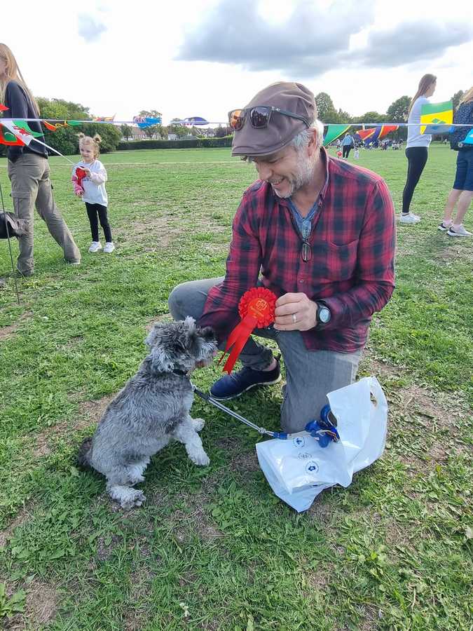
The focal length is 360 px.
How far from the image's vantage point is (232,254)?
3.00 m

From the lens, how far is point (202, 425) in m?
3.15

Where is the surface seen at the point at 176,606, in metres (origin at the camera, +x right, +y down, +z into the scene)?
(-0.34, 1.66, 2.04)

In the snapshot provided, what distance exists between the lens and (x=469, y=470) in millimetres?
2719

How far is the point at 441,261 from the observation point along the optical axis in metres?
6.24

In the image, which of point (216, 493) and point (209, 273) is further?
point (209, 273)

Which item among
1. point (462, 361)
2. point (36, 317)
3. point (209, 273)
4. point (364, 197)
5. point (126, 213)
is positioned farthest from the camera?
point (126, 213)

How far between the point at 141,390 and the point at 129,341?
1.84 metres

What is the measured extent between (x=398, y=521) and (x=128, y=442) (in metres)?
1.91

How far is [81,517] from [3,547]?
1.62ft

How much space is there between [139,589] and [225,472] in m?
0.91

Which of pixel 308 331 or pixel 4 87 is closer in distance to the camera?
pixel 308 331

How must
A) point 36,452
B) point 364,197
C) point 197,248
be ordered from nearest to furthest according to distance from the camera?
point 364,197 → point 36,452 → point 197,248

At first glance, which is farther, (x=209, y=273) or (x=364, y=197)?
(x=209, y=273)

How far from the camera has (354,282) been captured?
2826 mm

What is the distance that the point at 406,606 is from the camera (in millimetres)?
1992

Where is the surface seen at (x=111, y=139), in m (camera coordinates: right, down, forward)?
(-16.70, -23.46, 47.69)

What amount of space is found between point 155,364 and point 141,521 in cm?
107

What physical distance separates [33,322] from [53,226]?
226 centimetres

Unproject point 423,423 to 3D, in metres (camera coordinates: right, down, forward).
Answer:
(1.64, 0.94, 3.13)

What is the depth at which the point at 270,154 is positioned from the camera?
214cm

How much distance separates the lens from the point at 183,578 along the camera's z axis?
2.17 metres

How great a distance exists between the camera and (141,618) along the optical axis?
2.00 m
